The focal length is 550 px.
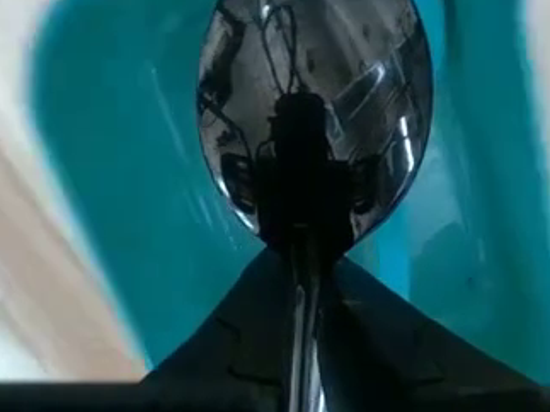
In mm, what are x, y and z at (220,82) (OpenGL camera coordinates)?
(-9, 20, -88)

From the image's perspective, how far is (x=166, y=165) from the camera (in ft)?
0.54

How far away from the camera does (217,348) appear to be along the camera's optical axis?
0.07 meters

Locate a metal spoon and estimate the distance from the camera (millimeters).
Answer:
[315,57], 84 millimeters

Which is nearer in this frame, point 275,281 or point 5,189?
point 275,281

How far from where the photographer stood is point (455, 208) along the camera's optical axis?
0.565 ft

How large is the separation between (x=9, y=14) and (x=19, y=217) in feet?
0.21

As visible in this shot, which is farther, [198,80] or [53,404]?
[198,80]

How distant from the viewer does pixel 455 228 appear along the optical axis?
17.6 cm

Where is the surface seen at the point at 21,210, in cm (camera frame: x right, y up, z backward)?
(-8.4, -0.1, -18.0)

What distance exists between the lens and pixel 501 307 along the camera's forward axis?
176mm

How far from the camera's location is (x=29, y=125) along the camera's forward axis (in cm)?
16.8

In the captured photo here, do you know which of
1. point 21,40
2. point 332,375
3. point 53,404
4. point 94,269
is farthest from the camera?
point 94,269

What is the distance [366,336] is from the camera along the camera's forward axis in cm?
7.1

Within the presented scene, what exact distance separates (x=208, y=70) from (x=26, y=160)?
0.11 m

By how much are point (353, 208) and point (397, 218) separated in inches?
3.50

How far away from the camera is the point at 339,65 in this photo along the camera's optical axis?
85mm

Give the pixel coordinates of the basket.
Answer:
(101,125)
